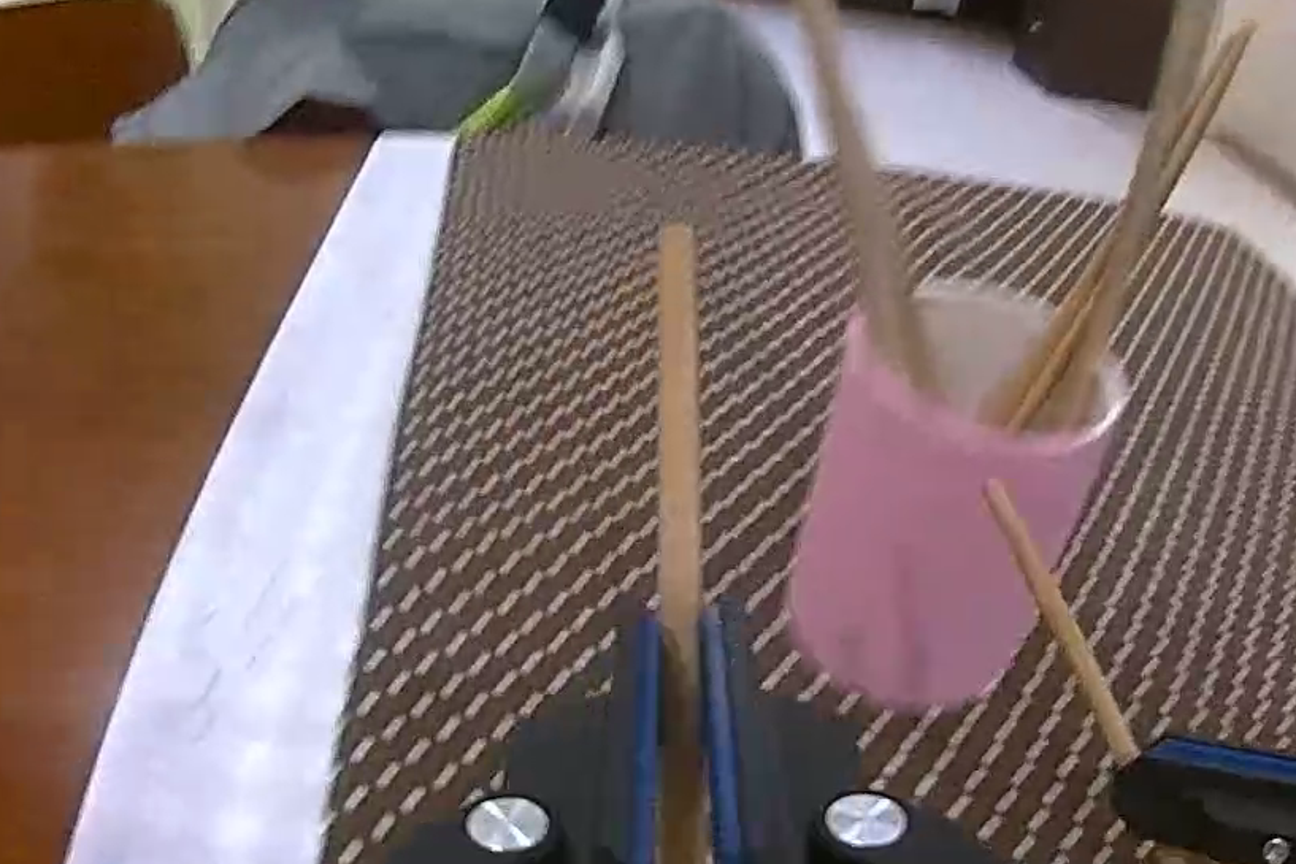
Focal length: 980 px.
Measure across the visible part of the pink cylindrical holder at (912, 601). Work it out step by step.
Physical size ~ 11.0 cm
Opposite edges: (907, 709), (988, 360)
Apparent size = sqrt((988 - 907)**2 + (709 - 360)**2) = 358 px
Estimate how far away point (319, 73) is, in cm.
67.3
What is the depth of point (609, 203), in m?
0.564
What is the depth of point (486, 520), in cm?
33.8
